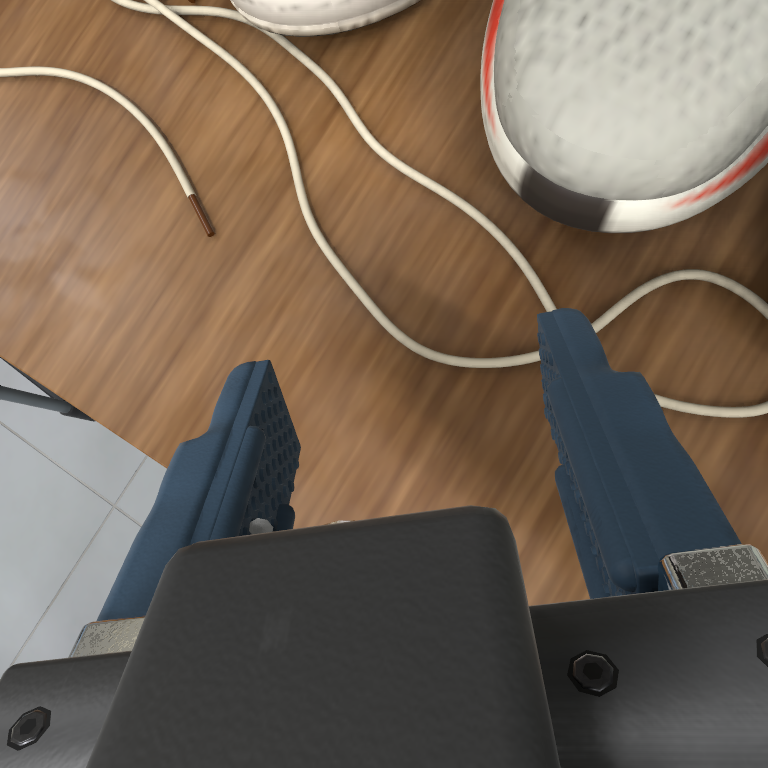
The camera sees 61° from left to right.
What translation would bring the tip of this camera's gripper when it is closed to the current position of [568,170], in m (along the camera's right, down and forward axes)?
(0.046, -0.061, 0.026)

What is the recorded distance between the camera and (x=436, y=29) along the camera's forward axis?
260 mm

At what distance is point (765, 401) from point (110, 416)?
23.7 cm

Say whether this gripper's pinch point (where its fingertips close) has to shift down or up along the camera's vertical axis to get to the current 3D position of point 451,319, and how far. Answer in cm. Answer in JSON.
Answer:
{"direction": "up", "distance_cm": 2.4}

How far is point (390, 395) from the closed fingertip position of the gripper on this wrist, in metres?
0.078

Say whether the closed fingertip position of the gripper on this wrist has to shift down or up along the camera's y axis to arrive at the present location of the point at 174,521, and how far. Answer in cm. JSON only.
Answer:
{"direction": "down", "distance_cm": 2.3}

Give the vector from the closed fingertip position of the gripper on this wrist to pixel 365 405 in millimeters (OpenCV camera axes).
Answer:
(-13, 8, 78)

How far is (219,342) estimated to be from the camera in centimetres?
25.0

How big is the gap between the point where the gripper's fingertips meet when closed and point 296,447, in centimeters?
3.3

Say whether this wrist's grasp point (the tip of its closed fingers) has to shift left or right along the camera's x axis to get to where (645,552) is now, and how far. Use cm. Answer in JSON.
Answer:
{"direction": "right", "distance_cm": 2.8}

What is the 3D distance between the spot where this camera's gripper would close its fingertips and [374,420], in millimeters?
79

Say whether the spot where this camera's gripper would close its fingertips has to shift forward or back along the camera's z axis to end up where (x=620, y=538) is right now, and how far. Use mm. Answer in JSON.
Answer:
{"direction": "back", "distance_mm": 69}

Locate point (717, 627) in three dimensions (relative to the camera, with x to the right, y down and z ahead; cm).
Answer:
(3.3, 2.4, 6.5)

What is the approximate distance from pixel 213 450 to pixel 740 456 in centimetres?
17.6

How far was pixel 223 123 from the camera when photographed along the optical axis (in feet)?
0.876

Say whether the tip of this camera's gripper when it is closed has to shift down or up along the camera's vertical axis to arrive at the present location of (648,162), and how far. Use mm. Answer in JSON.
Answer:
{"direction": "up", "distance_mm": 61}

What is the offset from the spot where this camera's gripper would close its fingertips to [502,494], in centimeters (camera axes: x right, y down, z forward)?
(3.5, 3.8, 6.5)

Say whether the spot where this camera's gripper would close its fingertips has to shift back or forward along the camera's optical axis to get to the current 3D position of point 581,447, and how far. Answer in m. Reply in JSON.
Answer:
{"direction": "back", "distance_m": 0.052}

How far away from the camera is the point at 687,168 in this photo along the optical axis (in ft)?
0.595

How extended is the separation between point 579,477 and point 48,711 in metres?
0.078
